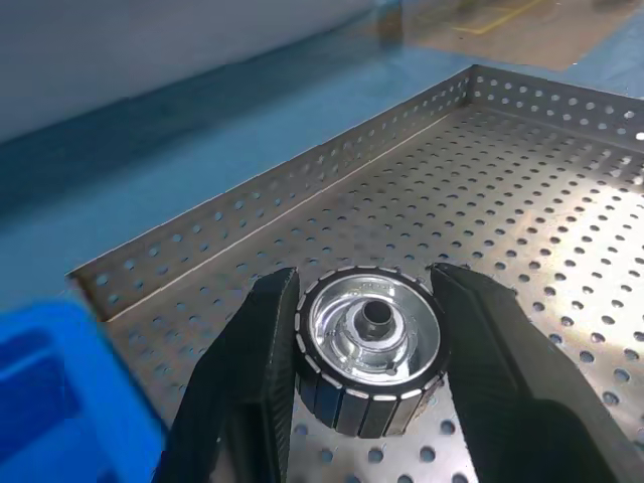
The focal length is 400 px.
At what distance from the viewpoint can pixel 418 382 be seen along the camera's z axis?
83 mm

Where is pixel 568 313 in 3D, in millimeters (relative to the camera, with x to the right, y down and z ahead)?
(130, 37, 208)

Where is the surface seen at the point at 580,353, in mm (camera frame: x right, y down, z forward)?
(126, 54, 191)

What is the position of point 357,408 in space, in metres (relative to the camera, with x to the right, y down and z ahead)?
(0.007, 0.035, 0.083)

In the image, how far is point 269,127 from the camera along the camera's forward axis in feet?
1.223

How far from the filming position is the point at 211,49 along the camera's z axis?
48.1cm

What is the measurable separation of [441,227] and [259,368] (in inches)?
8.68

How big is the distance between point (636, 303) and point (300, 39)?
542 mm

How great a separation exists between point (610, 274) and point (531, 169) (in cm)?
11.4

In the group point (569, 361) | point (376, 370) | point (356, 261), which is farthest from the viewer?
point (356, 261)

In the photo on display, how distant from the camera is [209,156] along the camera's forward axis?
13.28 inches

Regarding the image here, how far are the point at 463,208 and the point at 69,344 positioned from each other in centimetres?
24.3

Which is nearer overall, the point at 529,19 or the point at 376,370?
the point at 376,370

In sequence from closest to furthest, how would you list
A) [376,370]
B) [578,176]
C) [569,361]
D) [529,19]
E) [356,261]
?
1. [569,361]
2. [376,370]
3. [356,261]
4. [578,176]
5. [529,19]

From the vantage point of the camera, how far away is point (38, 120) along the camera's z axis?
376 mm

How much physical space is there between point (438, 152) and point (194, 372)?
1.010ft

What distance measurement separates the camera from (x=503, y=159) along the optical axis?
32.3cm

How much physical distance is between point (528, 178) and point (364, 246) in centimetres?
14.9

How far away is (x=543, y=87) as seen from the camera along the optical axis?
0.355 metres

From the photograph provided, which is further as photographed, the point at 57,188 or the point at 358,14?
the point at 358,14

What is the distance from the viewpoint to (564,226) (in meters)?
0.259

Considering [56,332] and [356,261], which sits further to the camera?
[356,261]

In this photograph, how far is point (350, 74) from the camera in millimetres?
468
